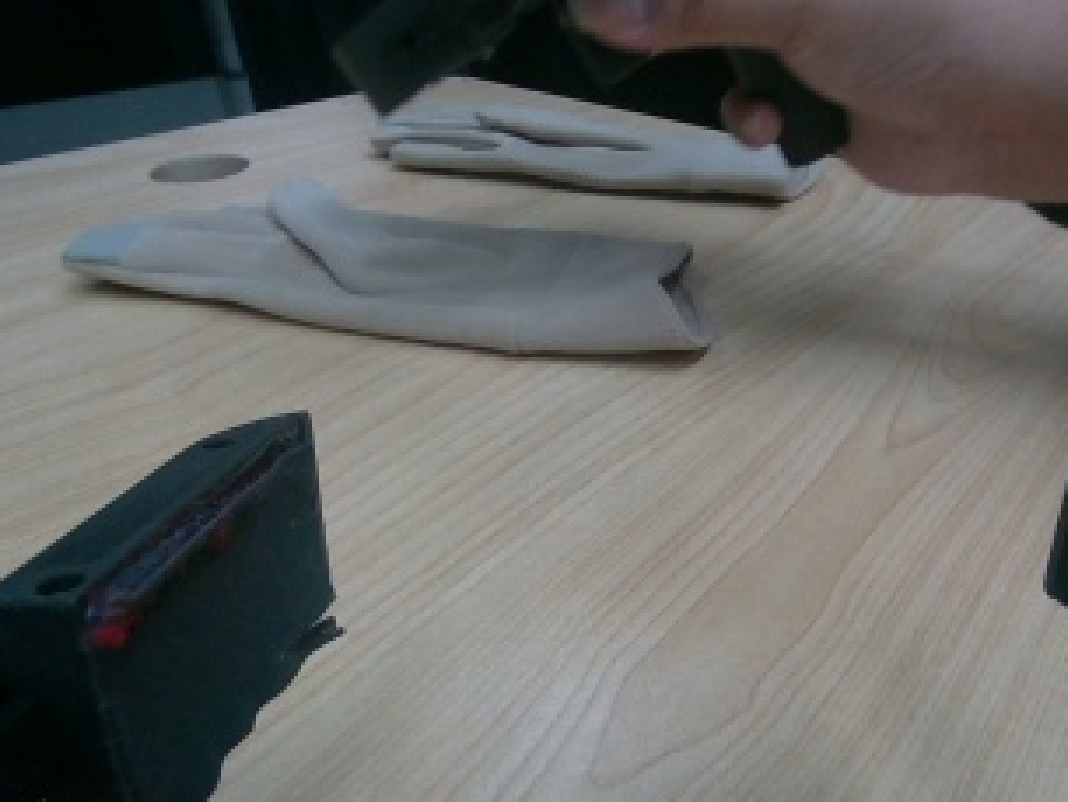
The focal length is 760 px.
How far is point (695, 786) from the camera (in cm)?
13.5
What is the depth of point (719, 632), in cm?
16.3
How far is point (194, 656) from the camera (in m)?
0.067
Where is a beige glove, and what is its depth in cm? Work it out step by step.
Pixel: (509, 288)
Endpoints: (130, 221), (706, 321)
Apparent span = sqrt((706 - 130)^2 + (321 - 221)^2) = 585 px
Real span: about 22.5 cm
Distance from the camera = focal length * real span / apparent span = 760 * 22.5 / 585 = 29.2 cm
